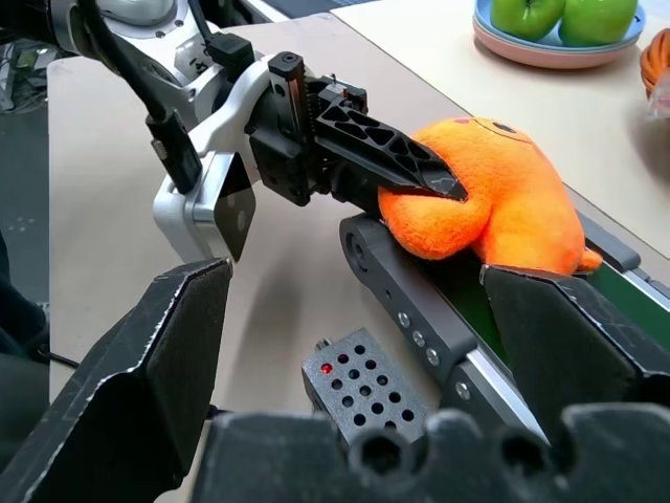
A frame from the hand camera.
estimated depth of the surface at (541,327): 0.079 metres.
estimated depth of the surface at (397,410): 0.186 metres.
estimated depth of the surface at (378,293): 0.210 metres.
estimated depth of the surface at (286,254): 0.286 metres.
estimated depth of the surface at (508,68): 0.477 metres.
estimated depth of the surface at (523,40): 0.456 metres.
